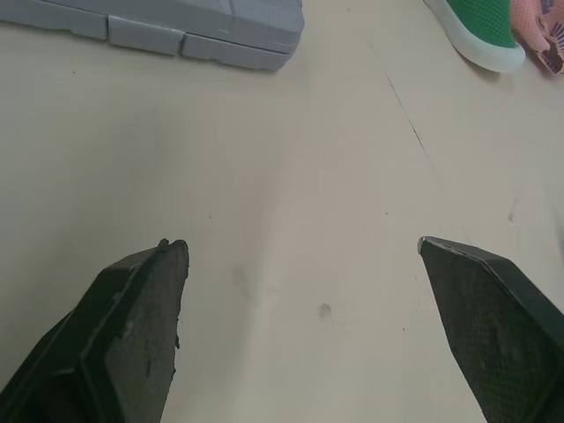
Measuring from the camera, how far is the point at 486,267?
71 mm

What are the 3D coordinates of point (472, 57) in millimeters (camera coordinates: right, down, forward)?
(193, -158, 355)

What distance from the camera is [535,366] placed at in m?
0.058

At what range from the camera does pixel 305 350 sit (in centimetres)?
15.4

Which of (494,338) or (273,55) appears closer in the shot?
(494,338)

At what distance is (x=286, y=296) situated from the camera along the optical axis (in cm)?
16.2

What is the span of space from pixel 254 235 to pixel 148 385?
10.4 cm

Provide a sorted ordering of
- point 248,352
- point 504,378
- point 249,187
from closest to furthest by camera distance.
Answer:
1. point 504,378
2. point 248,352
3. point 249,187

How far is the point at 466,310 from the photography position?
0.077 meters

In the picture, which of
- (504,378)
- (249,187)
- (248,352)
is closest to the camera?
(504,378)

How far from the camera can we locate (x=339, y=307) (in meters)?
0.169

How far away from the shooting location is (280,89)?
0.207 m

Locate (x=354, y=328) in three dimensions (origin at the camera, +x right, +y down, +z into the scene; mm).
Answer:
(34, 55, 166)

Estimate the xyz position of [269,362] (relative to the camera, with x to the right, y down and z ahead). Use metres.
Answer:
(-0.006, 0.062, 0.145)

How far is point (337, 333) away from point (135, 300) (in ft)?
0.390

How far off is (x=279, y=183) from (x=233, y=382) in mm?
98

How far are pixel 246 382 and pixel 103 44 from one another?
165 mm

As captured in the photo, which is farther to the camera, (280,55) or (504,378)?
(280,55)

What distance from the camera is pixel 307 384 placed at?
0.483 ft

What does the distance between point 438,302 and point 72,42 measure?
0.601 ft

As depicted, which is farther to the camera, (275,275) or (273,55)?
(273,55)

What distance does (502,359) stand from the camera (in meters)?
0.066

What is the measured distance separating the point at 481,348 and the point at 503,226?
9.00 inches
